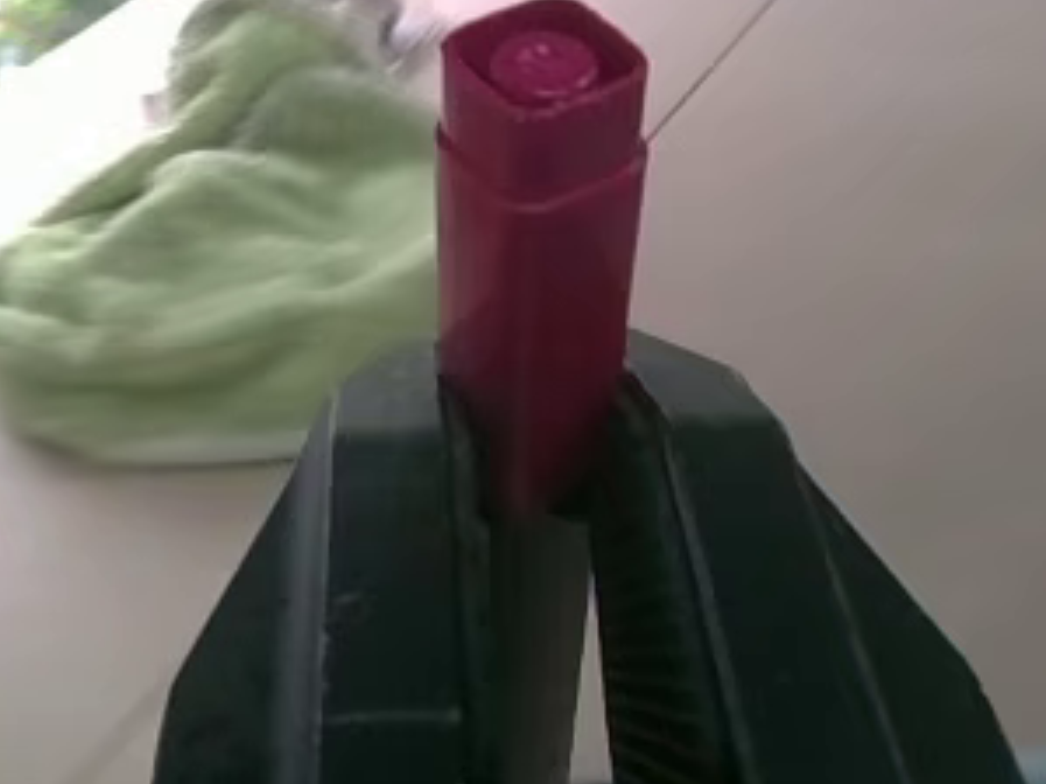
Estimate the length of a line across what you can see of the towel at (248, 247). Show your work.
True size ≈ 16.6 cm
Opposite edges: (77, 453), (389, 81)
Apparent size = √((389 − 77)² + (453 − 81)²) = 486 px
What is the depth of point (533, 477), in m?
0.086
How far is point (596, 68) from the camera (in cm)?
7.8
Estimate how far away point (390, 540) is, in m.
0.070
